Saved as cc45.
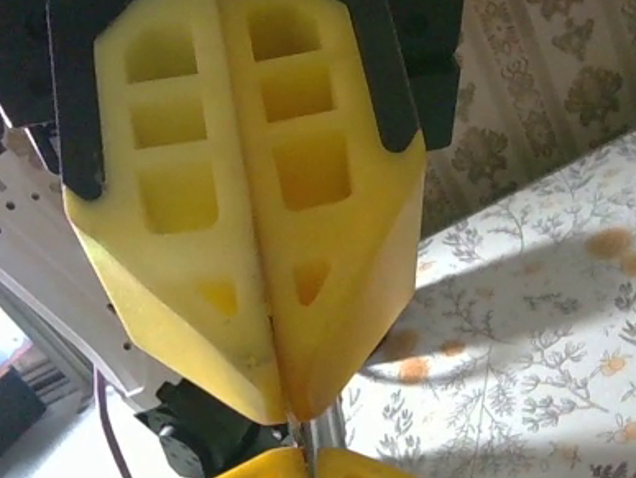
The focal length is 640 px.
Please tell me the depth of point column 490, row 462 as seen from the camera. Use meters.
0.45 m
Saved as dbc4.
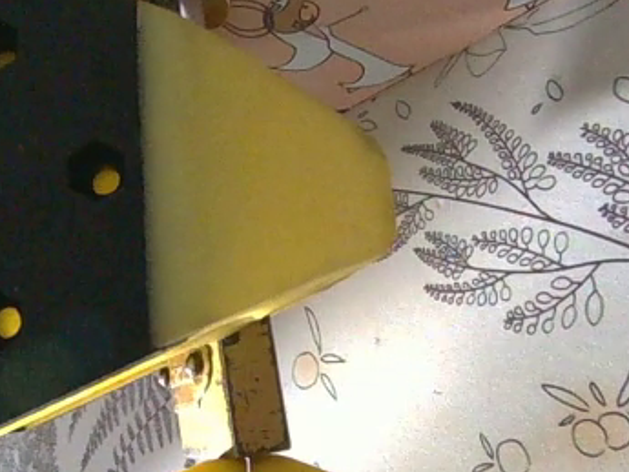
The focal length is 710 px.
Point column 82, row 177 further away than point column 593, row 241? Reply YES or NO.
NO
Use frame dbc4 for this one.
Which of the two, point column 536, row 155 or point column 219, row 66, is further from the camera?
point column 536, row 155
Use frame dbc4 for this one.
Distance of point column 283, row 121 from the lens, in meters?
0.08 m
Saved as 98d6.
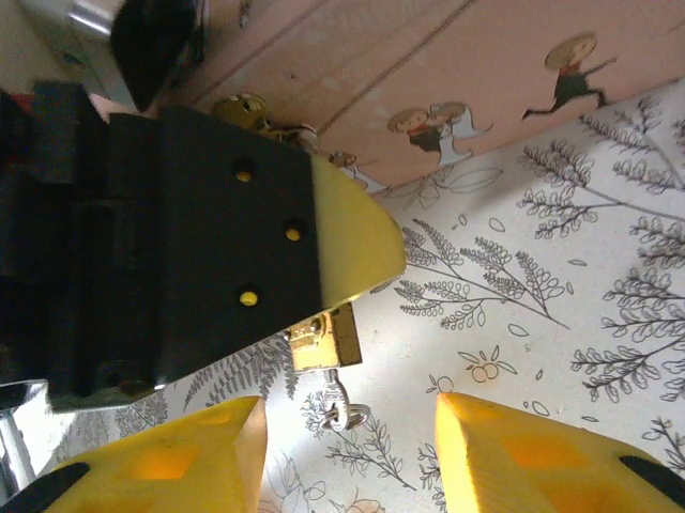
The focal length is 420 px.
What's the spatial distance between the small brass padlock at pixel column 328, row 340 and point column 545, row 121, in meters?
0.10 m
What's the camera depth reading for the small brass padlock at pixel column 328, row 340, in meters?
0.11 m
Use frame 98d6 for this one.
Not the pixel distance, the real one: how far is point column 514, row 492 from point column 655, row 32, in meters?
0.12 m
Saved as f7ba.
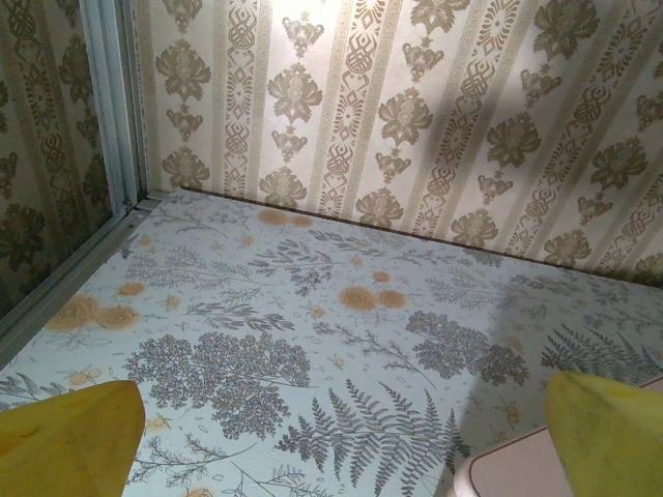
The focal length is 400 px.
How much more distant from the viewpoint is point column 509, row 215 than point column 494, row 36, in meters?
0.12 m
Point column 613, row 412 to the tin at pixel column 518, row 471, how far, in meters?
0.20 m
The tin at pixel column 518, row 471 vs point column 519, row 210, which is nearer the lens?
the tin at pixel column 518, row 471
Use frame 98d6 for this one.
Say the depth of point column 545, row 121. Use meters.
0.14 m
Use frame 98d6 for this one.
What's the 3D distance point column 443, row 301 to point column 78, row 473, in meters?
0.12 m
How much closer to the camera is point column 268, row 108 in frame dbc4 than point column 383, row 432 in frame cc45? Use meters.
0.44 m
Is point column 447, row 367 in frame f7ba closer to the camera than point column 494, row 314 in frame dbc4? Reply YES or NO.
NO
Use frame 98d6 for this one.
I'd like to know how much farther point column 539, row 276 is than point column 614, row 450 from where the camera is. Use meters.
0.07 m
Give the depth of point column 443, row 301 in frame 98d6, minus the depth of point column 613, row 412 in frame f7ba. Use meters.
0.08 m
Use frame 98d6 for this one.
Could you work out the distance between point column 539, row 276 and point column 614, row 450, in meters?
0.07 m
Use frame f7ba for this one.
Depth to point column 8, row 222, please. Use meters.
0.40 m
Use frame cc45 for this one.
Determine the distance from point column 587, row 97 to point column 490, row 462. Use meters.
0.47 m
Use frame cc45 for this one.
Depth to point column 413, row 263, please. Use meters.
0.10 m
